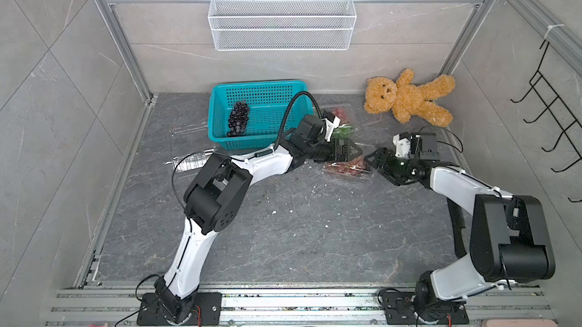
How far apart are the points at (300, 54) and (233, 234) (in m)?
0.67
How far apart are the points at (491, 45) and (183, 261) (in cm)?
107.7
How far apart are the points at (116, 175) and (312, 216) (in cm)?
69.5
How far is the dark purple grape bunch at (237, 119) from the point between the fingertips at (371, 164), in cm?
49.1
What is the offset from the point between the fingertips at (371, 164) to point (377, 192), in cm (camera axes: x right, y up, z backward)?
2.3, -9.3, -1.5
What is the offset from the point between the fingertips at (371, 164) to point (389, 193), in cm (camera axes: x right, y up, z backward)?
6.1, -9.4, -1.3
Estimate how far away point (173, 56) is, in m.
1.12
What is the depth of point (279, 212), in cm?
91.9
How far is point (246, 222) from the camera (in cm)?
89.9
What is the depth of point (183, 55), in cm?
111.9
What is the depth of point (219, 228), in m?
0.56
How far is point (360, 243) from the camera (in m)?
0.86
